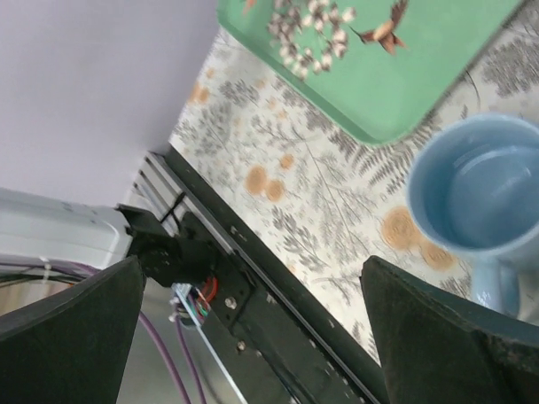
In the gripper's forward direction, the gap from the tips to the light blue mug seen at (502, 194) measures 124 millimeters.
Measured left/right from the fingertips, the light blue mug seen at (502, 194) sits 196 millimeters to the right.
